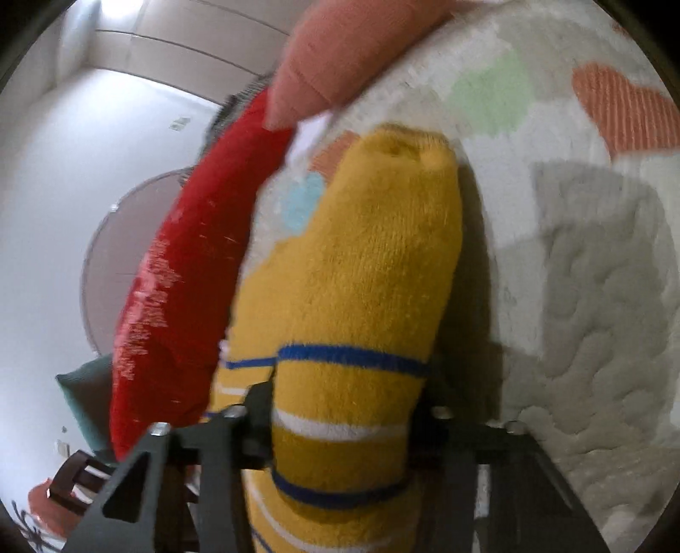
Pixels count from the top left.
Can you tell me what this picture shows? A black gripper is around a yellow knitted item with blue and white stripes, lying on a pale quilted cover with colourful hearts, with red and pink cushions behind it.
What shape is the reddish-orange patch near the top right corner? It is shaped like a heart.
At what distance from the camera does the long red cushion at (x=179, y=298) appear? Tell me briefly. 40.0 centimetres from the camera.
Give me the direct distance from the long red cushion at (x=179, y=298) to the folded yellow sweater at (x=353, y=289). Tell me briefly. Around 42.7 centimetres.
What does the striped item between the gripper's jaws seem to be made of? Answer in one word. Fabric
